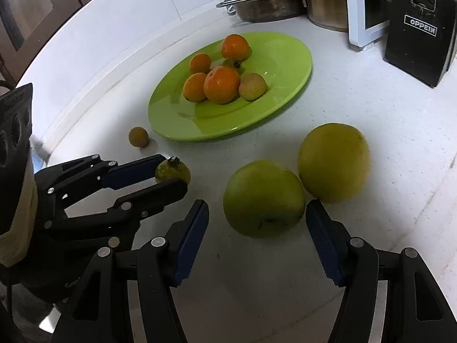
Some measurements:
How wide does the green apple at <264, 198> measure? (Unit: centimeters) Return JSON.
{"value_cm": 5}

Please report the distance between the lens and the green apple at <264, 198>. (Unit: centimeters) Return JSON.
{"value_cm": 10}

